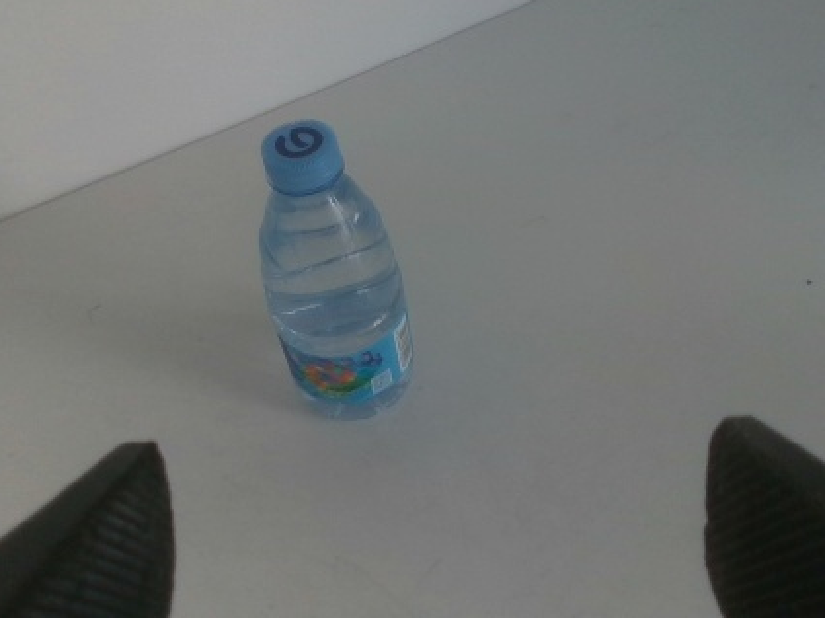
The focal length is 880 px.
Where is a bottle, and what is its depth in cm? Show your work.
Pixel: (326, 250)
Endpoints: (266, 289), (391, 250)
Size in the image = √((391 - 266)² + (289 - 250)²) = 131 px
Real size ≈ 5.9 cm
Distance from the camera = focal length × real size / size in the image = 880 × 5.9 / 131 = 39.6 cm
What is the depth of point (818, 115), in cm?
58.7
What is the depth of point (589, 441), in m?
0.436
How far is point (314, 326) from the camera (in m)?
0.400
